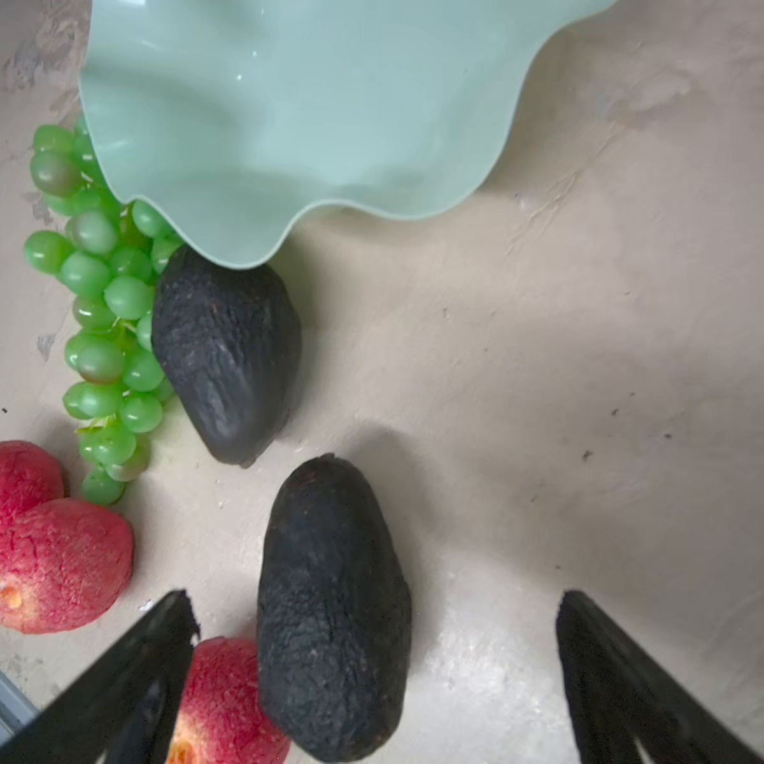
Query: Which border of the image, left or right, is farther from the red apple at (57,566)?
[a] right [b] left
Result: [a] right
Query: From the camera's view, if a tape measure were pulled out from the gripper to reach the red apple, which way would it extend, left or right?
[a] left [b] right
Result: [a] left
